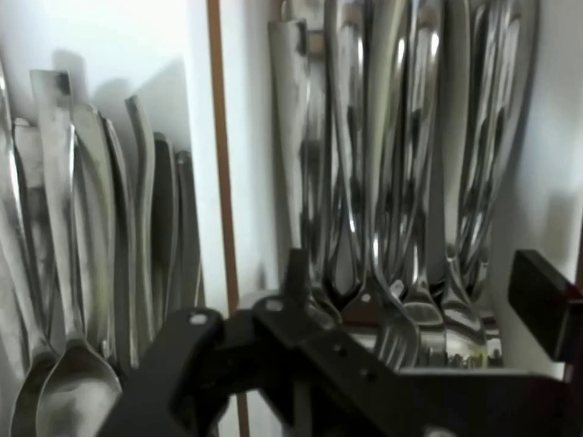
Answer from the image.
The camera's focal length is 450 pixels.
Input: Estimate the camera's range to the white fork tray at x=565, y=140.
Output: 0.153 m.
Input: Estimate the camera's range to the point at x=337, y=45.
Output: 0.170 m.
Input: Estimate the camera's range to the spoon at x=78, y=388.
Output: 0.194 m.
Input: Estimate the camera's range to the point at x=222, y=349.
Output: 0.112 m.
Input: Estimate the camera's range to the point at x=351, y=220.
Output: 0.184 m.
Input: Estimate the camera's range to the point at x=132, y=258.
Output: 0.196 m.
